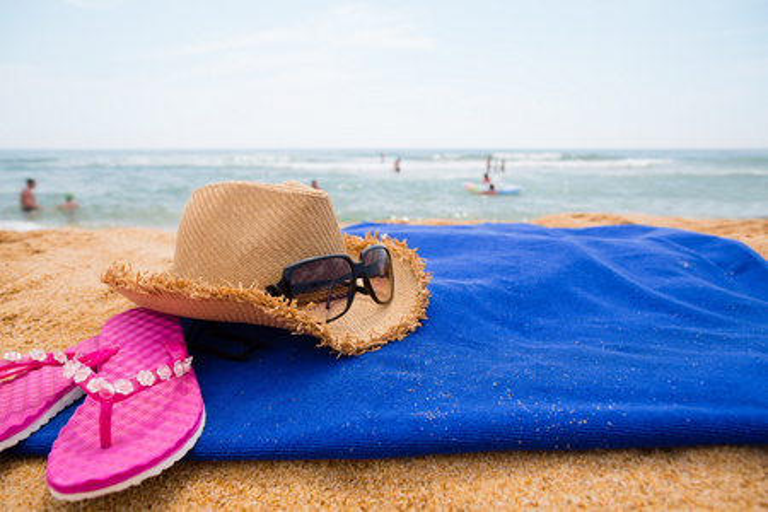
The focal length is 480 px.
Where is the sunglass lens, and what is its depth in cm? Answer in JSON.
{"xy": [323, 285], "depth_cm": 53.3}
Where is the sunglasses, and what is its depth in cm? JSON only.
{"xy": [337, 282], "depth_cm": 54.8}
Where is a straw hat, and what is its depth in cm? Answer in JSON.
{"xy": [256, 260], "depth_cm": 50.4}
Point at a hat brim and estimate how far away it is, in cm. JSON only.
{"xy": [285, 313], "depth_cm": 45.6}
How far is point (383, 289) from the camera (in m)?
0.61
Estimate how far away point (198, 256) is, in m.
0.51
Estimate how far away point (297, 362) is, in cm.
51.3
